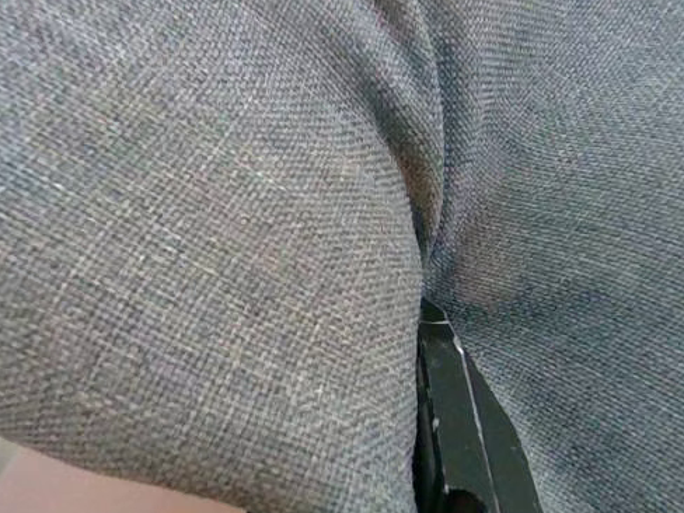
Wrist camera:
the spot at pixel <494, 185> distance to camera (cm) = 9
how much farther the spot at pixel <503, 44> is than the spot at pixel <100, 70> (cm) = 3
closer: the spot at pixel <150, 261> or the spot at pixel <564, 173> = spot at pixel <150, 261>
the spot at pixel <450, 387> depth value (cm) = 7
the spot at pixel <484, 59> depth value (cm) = 9
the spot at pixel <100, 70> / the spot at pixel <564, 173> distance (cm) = 7
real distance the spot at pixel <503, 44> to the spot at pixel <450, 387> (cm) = 5
